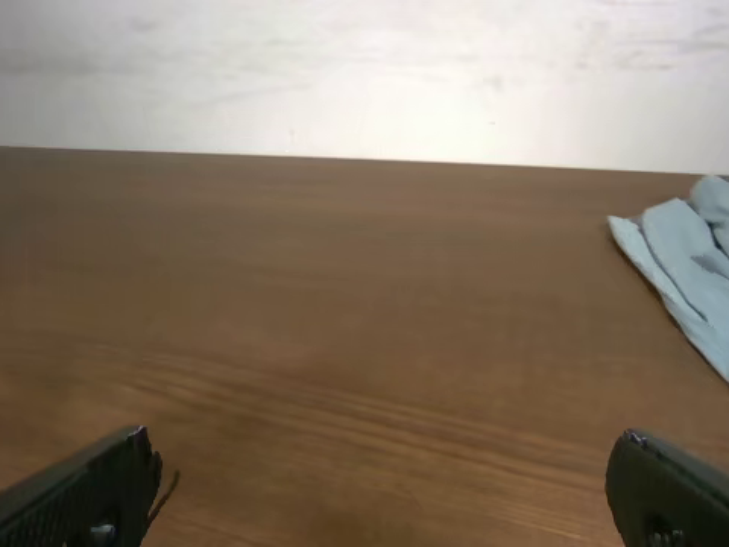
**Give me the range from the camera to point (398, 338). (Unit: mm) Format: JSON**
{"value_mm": 362}

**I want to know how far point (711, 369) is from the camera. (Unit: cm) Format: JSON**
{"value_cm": 30.6}

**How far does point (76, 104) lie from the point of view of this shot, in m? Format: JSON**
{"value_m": 0.744}

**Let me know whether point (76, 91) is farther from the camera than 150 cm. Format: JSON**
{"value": false}

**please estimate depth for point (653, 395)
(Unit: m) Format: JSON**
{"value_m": 0.296}

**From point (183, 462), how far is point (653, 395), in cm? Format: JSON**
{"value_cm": 28.7}

